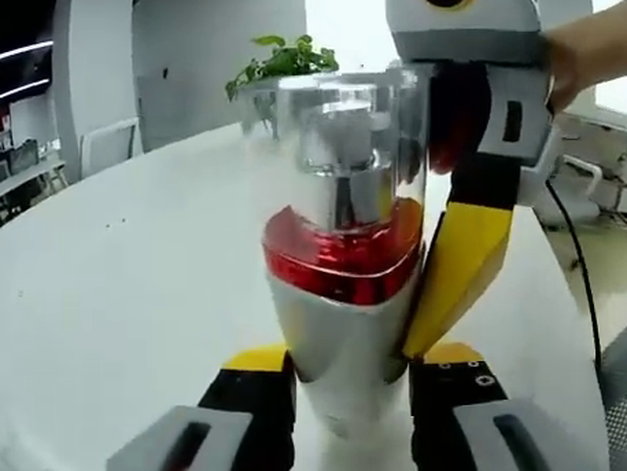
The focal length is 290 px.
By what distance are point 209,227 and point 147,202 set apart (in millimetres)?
207

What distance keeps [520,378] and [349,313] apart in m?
0.156

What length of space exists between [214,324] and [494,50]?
257mm

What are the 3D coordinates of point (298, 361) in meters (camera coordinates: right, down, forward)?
(-0.006, 0.043, 0.093)

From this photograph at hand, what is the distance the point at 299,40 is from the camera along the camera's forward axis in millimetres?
824

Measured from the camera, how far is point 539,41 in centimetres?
7.4

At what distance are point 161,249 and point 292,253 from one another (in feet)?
1.037

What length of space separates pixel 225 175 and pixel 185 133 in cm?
284.0

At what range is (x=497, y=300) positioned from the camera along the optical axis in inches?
7.91

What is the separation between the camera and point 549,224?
1.012 metres

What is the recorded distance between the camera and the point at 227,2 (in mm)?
2054

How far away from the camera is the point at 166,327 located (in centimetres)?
21.6

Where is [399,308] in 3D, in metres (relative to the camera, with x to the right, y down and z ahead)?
(0.023, 0.021, 0.076)

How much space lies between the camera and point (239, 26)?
214.2 centimetres

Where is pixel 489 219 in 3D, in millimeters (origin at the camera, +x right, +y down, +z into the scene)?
(53, -4, 76)

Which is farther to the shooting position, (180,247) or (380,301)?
(180,247)

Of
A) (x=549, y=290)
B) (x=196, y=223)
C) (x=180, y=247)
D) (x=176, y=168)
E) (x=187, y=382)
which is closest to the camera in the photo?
(x=187, y=382)

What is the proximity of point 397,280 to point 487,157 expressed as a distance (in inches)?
2.31

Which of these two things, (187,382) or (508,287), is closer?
(187,382)

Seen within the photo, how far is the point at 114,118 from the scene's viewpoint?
2118 mm

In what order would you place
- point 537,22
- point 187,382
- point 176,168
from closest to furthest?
point 537,22 < point 187,382 < point 176,168

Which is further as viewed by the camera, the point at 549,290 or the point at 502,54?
the point at 549,290

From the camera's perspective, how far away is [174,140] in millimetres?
3010
